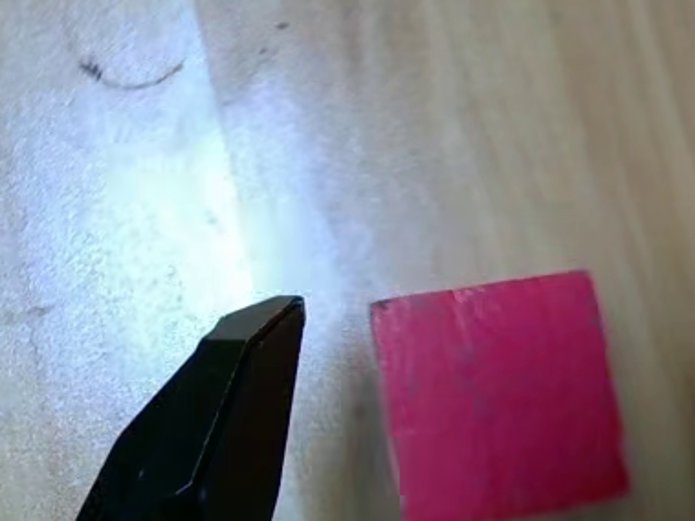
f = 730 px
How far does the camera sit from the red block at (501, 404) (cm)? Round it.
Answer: It's roughly 13 cm from the lens.
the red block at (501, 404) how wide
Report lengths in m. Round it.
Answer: About 0.04 m.
